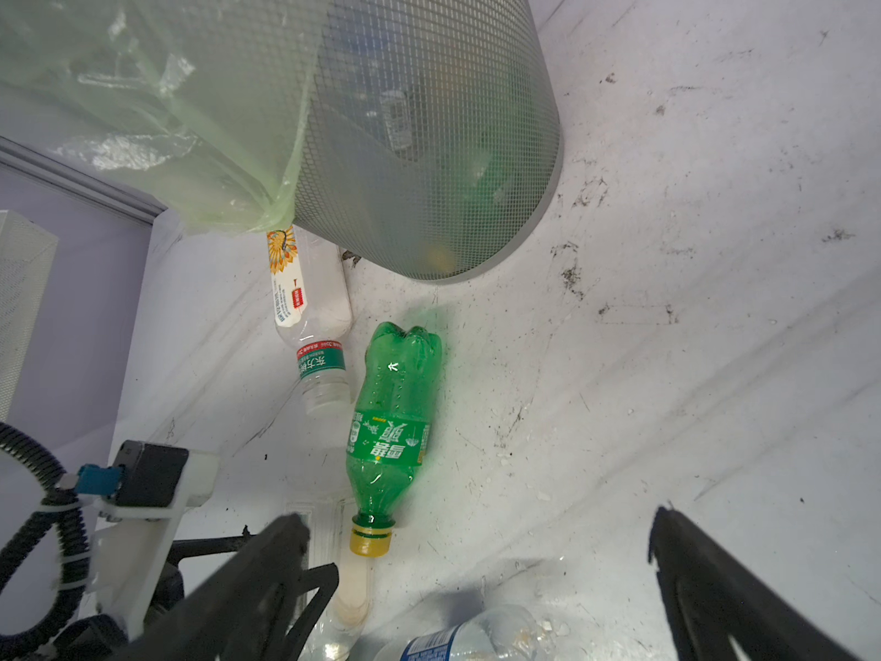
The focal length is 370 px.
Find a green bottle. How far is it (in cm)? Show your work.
Pixel: (393, 417)
Edge pixels: (349, 433), (426, 448)
Size in pixels = √((426 - 349)² + (448 - 433)²) = 78 px
True size ≈ 5.8 cm
Distance = focal length · true size / size in pixels = 370 · 5.8 / 78 = 27.5 cm
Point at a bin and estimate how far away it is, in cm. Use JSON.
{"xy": [426, 144], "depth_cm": 20.6}
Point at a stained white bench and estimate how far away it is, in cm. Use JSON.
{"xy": [754, 287], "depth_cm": 23.4}
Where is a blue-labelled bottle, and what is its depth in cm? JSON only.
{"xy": [448, 637], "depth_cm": 23.0}
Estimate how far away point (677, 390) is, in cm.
24.0
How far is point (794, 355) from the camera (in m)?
0.216
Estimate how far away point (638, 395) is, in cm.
25.0
